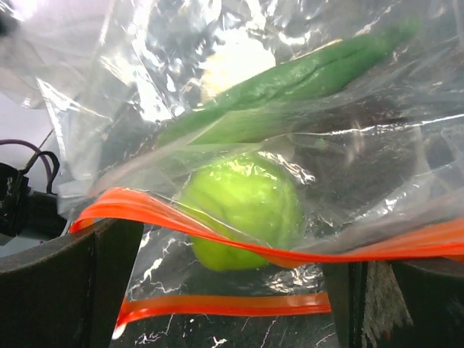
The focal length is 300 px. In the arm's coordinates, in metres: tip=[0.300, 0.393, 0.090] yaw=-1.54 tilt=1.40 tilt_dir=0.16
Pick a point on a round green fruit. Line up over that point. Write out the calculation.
Round green fruit: at (243, 193)
Going straight down, the gripper lands at: (253, 221)
Offset right in the picture ≈ -0.003 m
Offset up in the picture ≈ 0.017 m
Picture right, in the arm's axes = (cos(yaw), sin(yaw)) = (cos(-1.54), sin(-1.54)) = (0.031, -1.000)
Picture up, in the arm's axes = (-sin(yaw), cos(yaw)) = (1.000, 0.031)
Move = offset right × picture right + offset up × picture up = -0.003 × (0.031, -1.000) + 0.017 × (1.000, 0.031) = (0.017, 0.004) m
Target = tip + move = (0.300, 0.393) + (0.017, 0.004) = (0.317, 0.397) m
Length of the move = √(0.017² + 0.004²) = 0.017 m
Lined up already (within 0.02 m)? 0.017 < 0.02, so yes
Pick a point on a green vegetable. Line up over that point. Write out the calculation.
Green vegetable: at (321, 74)
Going straight down, the gripper lands at: (253, 221)
Offset right in the picture ≈ 0.041 m
Offset up in the picture ≈ 0.114 m
Picture right, in the arm's axes = (cos(yaw), sin(yaw)) = (cos(-1.54), sin(-1.54)) = (0.031, -1.000)
Picture up, in the arm's axes = (-sin(yaw), cos(yaw)) = (1.000, 0.031)
Move = offset right × picture right + offset up × picture up = 0.041 × (0.031, -1.000) + 0.114 × (1.000, 0.031) = (0.115, -0.037) m
Target = tip + move = (0.300, 0.393) + (0.115, -0.037) = (0.415, 0.356) m
Length of the move = √(0.115² + (-0.037)²) = 0.121 m
Lined up already (within 0.02 m)? 0.121 ≥ 0.02, so no
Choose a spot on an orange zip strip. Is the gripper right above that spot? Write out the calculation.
Orange zip strip: at (287, 305)
Going straight down, the gripper lands at: (253, 221)
Offset right in the picture ≈ -0.012 m (as if seen from straight overhead; perspective puts the point's pixel right of the landing spot)
Offset up in the picture ≈ -0.040 m
Picture right, in the arm's axes = (cos(yaw), sin(yaw)) = (cos(-1.54), sin(-1.54)) = (0.031, -1.000)
Picture up, in the arm's axes = (-sin(yaw), cos(yaw)) = (1.000, 0.031)
Move = offset right × picture right + offset up × picture up = -0.012 × (0.031, -1.000) + (-0.040) × (1.000, 0.031) = (-0.040, 0.011) m
Target = tip + move = (0.300, 0.393) + (-0.040, 0.011) = (0.260, 0.404) m
Length of the move = √((-0.040)² + 0.011²) = 0.041 m
Lined up (within 0.02 m)? 0.041 ≥ 0.02, so no
